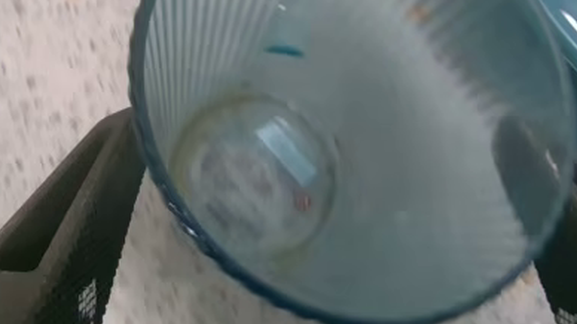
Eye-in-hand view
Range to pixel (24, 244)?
81 millimetres or so.

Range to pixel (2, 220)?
159 millimetres or so.

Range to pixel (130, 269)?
167 millimetres or so.

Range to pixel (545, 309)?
211 millimetres or so.

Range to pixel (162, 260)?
171 millimetres or so.

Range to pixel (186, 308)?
170 millimetres or so.

